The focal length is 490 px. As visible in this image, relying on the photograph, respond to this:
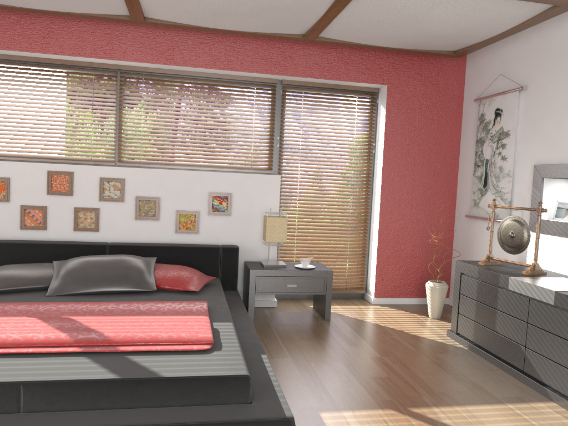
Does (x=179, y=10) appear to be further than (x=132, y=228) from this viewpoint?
No

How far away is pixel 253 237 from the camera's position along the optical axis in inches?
174

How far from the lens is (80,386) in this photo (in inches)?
78.3

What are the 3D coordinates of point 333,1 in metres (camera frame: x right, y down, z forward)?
(0.33, -1.42, 3.31)

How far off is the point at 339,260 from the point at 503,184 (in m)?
1.66

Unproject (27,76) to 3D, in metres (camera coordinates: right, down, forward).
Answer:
(-2.20, -1.17, 4.22)

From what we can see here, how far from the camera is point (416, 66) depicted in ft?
15.4

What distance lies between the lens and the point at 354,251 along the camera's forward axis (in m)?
4.90

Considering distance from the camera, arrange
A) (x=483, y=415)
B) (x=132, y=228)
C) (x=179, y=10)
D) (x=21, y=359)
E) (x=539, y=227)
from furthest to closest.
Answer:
(x=132, y=228) → (x=179, y=10) → (x=539, y=227) → (x=483, y=415) → (x=21, y=359)

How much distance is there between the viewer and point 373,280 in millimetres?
4815

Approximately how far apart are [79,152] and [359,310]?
2.90 metres

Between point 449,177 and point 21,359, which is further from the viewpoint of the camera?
point 449,177

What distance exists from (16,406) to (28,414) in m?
0.06

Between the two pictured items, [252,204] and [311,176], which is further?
[311,176]

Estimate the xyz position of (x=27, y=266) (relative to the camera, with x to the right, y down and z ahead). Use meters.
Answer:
(-1.83, 0.38, 3.50)

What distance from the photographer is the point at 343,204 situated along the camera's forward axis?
4.84m

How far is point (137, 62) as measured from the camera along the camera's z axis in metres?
4.21

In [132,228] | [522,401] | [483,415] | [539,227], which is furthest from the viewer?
[132,228]

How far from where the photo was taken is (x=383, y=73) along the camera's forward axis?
4633 mm

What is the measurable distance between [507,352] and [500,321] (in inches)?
7.9

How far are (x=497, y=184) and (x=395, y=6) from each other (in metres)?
1.83

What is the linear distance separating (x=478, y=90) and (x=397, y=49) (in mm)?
880

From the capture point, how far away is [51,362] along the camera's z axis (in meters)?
2.16
